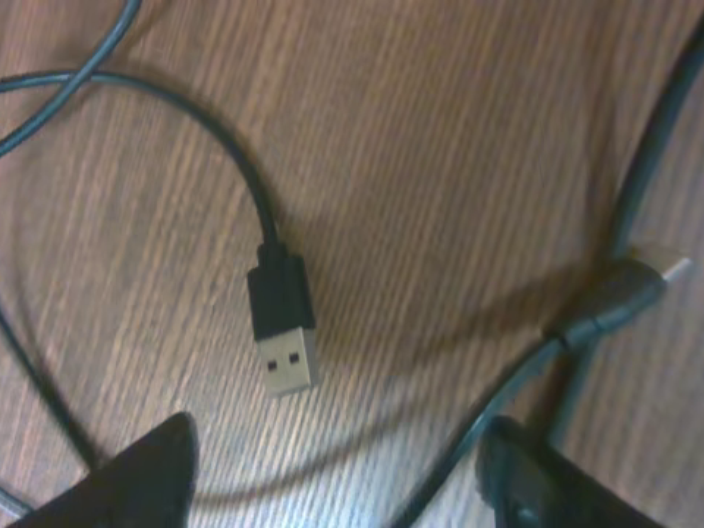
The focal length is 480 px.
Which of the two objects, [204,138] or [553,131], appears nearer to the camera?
[553,131]

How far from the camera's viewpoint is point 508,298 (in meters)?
0.10

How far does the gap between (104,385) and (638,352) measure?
5.42 inches

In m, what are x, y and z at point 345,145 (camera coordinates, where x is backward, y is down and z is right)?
(-0.114, -0.028, -0.002)

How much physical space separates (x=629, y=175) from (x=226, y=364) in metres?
0.10

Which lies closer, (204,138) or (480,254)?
(480,254)

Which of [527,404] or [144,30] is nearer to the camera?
[527,404]

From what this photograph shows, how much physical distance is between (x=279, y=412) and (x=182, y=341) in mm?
34

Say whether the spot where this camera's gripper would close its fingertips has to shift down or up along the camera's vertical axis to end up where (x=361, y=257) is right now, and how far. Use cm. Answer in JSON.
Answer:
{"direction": "up", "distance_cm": 3.6}

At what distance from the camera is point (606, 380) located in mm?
96

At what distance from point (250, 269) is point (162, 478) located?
58mm

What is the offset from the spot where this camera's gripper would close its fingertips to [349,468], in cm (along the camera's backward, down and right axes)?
(-1.8, 1.4, 0.1)

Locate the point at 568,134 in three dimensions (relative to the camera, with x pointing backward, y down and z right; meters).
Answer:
(-0.099, -0.027, 0.045)

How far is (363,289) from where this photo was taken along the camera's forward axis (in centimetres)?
11.3

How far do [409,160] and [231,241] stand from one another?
0.166 feet

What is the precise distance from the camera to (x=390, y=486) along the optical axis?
11.0 cm

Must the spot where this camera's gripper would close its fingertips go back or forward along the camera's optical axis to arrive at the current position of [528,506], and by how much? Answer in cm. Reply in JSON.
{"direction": "back", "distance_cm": 1.9}

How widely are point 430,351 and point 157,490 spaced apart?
2.39 inches

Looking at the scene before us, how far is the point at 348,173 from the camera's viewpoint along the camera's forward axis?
114 mm

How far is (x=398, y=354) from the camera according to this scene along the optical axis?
110 mm

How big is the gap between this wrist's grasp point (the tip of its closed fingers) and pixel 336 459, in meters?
0.02

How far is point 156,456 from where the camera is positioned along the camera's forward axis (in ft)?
0.24

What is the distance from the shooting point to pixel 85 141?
14.1 cm

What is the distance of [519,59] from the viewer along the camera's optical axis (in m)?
0.10

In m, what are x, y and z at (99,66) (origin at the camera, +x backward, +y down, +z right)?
(-0.137, -0.058, -0.074)
